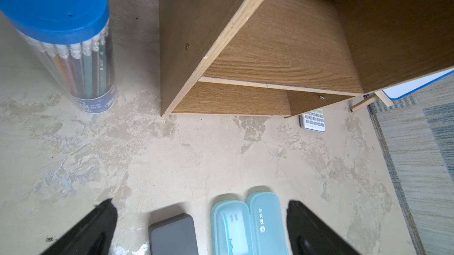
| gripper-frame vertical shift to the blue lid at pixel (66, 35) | 74 millimeters up |
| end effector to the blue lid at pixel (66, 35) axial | 72 millimeters |
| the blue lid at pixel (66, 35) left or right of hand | left |
